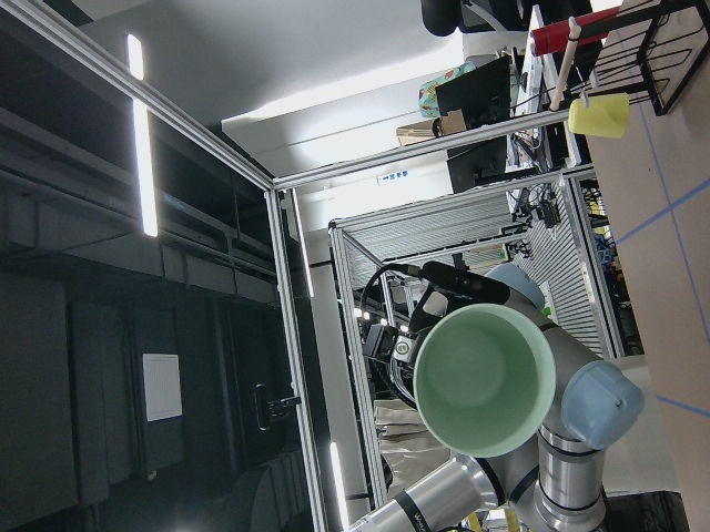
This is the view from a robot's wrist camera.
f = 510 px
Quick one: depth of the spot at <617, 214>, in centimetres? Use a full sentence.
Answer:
Seen from the camera, the spot at <617, 214> lies at a depth of 113.3 centimetres.
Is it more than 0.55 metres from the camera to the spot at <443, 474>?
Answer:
yes
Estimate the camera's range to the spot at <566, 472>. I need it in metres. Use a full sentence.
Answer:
Measured from the camera, the spot at <566, 472> is 0.529 metres away.
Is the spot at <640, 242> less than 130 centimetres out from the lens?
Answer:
yes
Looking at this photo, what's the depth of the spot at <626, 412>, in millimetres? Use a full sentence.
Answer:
The estimated depth of the spot at <626, 412> from the camera is 444 millimetres.
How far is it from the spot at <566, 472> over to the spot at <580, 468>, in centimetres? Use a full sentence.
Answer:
distance from the spot at <566, 472> to the spot at <580, 468> is roughly 1.6 centimetres
